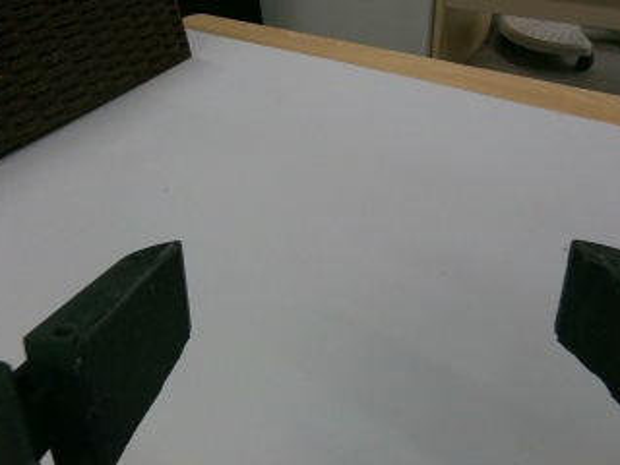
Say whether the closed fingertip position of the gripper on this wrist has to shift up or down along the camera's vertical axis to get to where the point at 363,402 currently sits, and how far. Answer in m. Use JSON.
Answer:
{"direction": "down", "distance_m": 0.077}

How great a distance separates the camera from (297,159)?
0.35 meters

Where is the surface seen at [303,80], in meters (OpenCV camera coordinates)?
(-0.007, -0.163, 0.453)

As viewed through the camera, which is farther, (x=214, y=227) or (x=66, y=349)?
(x=214, y=227)

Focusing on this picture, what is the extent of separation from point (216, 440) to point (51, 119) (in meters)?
0.37

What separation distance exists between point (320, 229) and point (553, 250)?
150 mm

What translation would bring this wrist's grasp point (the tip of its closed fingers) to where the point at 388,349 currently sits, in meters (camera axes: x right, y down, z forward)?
(0.027, 0.056, 0.112)

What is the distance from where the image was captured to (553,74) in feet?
5.04

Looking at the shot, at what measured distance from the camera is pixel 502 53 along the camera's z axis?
1.70 metres

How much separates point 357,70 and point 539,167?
22.9 cm

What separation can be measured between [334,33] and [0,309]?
5.139ft

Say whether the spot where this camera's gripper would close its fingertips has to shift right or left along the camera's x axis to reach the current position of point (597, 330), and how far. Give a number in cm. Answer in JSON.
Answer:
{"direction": "right", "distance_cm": 4.2}

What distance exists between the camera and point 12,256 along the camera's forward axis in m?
0.31

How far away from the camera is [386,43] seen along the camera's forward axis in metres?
1.50

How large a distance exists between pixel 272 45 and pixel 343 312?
17.50 inches

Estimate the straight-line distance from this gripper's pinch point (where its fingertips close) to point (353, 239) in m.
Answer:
0.17

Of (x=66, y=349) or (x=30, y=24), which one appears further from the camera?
(x=30, y=24)

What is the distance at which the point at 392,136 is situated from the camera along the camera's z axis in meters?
0.36

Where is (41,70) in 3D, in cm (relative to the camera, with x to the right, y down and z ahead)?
(-25.0, -15.1, 40.5)

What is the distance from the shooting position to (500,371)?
206mm

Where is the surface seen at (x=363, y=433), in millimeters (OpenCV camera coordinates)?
(25, 94, 195)

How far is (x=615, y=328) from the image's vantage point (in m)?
0.08

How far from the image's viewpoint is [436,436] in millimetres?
189

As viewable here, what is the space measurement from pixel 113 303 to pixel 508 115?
378mm

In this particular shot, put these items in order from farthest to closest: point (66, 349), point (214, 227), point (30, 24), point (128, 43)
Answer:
point (128, 43)
point (30, 24)
point (214, 227)
point (66, 349)

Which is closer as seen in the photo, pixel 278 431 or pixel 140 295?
pixel 140 295

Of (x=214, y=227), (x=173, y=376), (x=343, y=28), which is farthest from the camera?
(x=343, y=28)
